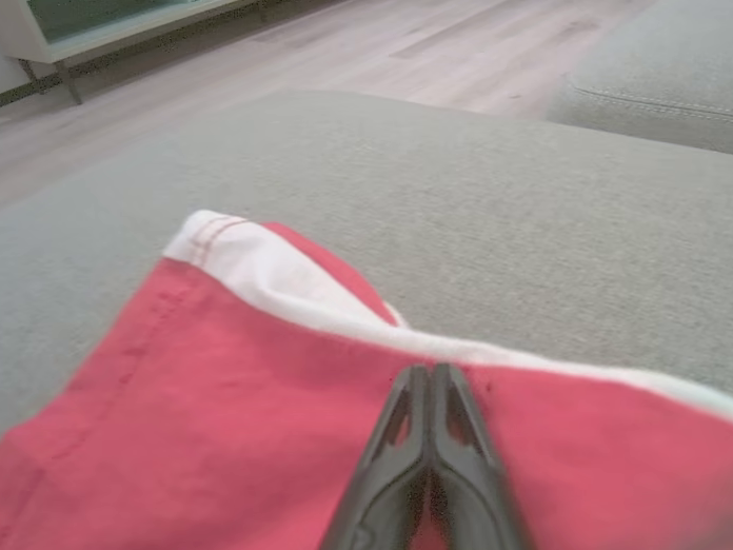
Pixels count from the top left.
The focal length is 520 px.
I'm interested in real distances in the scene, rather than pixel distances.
Euclidean distance point column 65, row 119 to point column 488, row 58: 1.35 m.
estimated depth of point column 488, row 58: 1.67 m.
nearer the camera, point column 18, row 270 or point column 709, row 17: Point column 18, row 270.
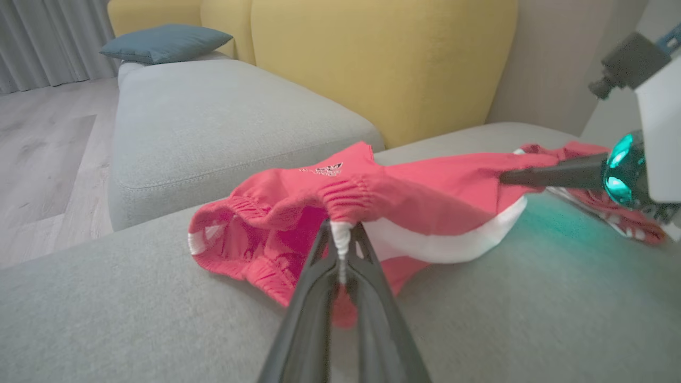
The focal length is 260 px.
Euclidean distance the blue cushion near column 165, row 42 to the yellow backrest near column 372, row 64: 1.12 m.
estimated depth of the yellow backrest near column 372, row 64: 0.63 m.
nearer the camera, point column 81, row 47 or point column 609, row 286: Point column 609, row 286.
